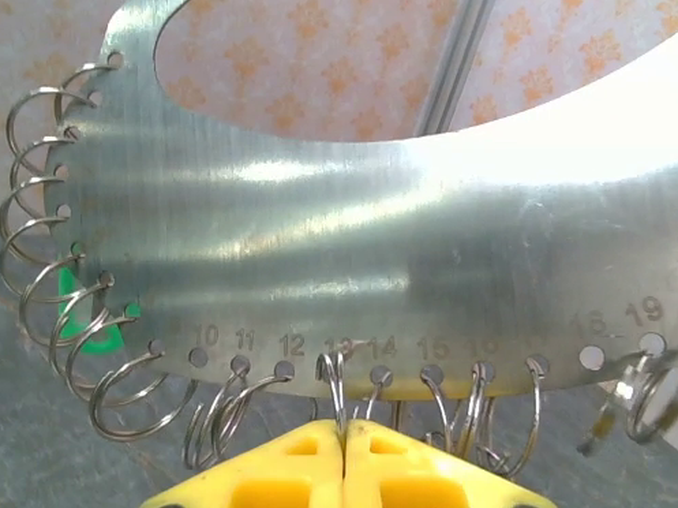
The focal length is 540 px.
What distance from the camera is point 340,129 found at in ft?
2.63

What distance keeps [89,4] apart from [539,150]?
1.967 ft

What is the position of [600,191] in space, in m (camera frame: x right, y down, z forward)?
(0.053, -0.013, 0.107)

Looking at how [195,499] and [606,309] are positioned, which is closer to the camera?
[195,499]

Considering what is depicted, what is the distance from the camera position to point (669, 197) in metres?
0.10

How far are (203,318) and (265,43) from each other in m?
0.62

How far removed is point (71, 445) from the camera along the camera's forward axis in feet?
1.24

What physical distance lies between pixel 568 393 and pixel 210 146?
0.59 metres

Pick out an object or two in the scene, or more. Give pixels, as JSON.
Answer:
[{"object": "split ring", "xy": [337, 381]}]

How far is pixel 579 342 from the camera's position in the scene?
0.349ft

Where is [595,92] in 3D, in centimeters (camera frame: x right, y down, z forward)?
(5.3, -3.3, 10.8)

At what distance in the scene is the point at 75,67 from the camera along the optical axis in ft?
1.93

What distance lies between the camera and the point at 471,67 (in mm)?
821

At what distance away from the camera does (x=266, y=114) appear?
72.9 cm

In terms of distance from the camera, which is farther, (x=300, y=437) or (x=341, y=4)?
(x=341, y=4)

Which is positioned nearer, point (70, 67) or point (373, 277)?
point (373, 277)

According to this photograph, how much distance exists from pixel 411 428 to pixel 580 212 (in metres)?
0.41

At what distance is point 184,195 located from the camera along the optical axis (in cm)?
12.7
